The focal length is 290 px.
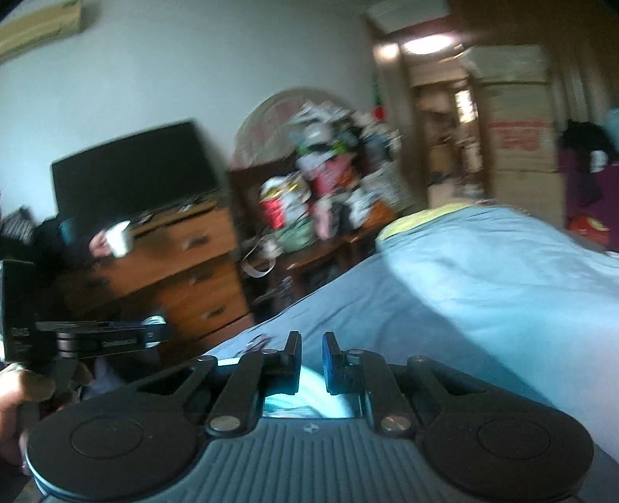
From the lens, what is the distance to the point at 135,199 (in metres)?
1.237

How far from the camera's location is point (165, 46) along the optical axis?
1298 mm

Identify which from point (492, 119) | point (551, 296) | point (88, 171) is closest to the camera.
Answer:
point (551, 296)

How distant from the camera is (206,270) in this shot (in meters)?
1.323

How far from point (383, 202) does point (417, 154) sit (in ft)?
3.206

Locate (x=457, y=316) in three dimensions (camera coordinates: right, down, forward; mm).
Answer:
(370, 158, 646)

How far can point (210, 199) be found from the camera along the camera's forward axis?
4.760ft

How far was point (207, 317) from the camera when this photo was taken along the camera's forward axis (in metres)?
1.354

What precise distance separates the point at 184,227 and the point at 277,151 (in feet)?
3.294

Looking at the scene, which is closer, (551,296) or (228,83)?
(551,296)

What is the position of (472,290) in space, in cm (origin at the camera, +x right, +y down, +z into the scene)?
(40.9, 9.5, 64.5)

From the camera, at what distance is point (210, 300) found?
4.441 ft

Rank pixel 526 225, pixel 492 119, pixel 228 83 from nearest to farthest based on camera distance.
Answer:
pixel 526 225
pixel 492 119
pixel 228 83

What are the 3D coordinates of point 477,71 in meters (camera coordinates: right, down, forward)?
(0.979, -1.080, 1.255)

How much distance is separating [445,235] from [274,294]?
1.077 m

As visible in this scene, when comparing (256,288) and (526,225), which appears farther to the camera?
(256,288)

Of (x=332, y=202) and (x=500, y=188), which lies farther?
(x=332, y=202)

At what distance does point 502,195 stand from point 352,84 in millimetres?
1608

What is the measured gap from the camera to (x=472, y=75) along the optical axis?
1.323 m

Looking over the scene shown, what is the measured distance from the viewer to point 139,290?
3.693 feet

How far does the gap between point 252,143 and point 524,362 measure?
1826 mm

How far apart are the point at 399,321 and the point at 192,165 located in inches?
51.45

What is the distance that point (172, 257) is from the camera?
1.127 meters
